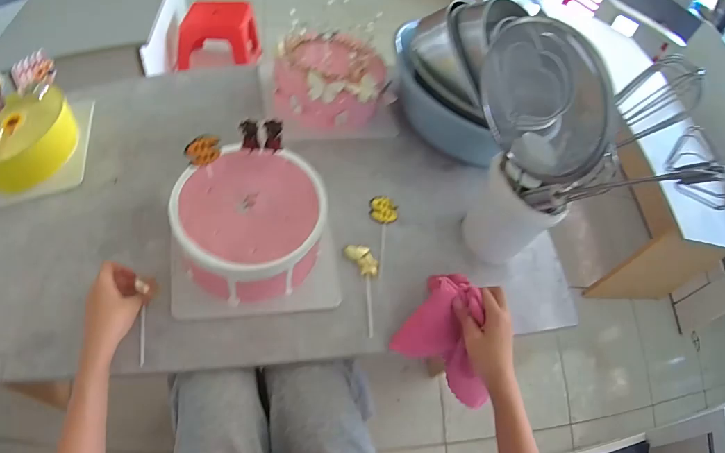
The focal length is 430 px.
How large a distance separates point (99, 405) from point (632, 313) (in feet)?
5.027

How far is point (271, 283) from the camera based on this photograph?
505 mm

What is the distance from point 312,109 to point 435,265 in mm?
285

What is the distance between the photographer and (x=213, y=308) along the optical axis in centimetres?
48.1

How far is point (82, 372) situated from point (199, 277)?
0.638ft

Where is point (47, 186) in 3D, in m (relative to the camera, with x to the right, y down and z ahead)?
(-0.470, -0.085, 0.527)

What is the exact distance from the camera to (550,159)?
1.606 feet

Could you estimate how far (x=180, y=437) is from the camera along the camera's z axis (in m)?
0.431

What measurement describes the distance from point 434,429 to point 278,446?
56.3 centimetres

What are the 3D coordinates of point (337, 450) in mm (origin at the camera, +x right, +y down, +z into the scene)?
(-22, 261, 452)

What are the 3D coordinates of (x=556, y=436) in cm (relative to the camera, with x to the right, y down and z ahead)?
(56.0, 52.4, 98.0)

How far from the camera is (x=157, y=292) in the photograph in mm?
476

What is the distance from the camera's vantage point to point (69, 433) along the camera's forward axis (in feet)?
0.944

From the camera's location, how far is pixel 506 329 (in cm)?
47.5

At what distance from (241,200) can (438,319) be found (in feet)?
0.886

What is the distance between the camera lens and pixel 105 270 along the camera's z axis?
16.53 inches

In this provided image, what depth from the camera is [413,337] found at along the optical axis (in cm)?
50.5
